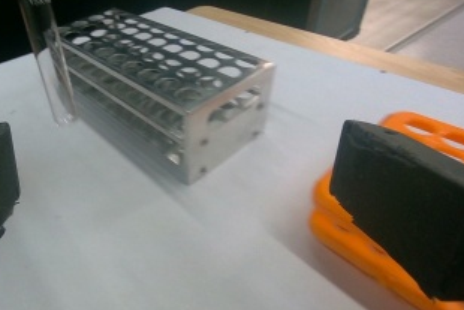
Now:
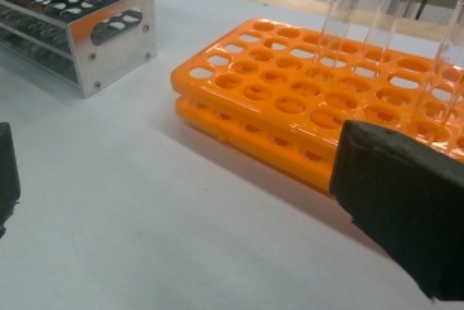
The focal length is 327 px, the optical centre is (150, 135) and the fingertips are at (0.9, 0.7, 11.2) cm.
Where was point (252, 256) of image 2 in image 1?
out of view
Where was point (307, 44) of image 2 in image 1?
out of view
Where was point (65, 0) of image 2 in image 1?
[176, 75]
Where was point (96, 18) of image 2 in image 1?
[215, 103]
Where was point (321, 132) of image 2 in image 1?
out of view
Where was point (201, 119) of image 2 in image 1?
[347, 247]
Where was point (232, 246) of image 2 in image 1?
out of view
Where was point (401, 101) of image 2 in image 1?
out of view
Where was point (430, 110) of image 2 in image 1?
out of view
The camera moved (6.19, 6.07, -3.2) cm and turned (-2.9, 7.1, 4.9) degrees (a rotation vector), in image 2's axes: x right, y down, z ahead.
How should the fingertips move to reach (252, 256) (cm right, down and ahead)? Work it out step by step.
Same point in image 1: out of view, so can't triangulate
Estimated depth ≈ 18.1 cm
Right of the camera = (x - centre x) * depth / focal length = (252 - 150) * 18.1 / 327 = 5.6 cm
Down from the camera = (y - centre y) * depth / focal length = (256 - 135) * 18.1 / 327 = 6.7 cm
Offset = (right, down, depth) - fingertips = (5.6, 6.7, 18.1) - (0.9, 0.7, 11.2) = (4.7, 6.0, 6.9) cm
Is that point where the fingertips would close? no
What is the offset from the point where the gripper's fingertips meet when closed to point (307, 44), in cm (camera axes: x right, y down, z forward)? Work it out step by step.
Same point in image 1: out of view, so can't triangulate
Estimated depth ≈ 25.2 cm
Right of the camera = (x - centre x) * depth / focal length = (307 - 150) * 25.2 / 327 = 12.1 cm
Down from the camera = (y - centre y) * depth / focal length = (44 - 135) * 25.2 / 327 = -7.0 cm
Offset = (right, down, depth) - fingertips = (12.1, -7.0, 25.2) - (0.9, 0.7, 11.2) = (11.2, -7.7, 14.0) cm
Is that point where the fingertips would close? no
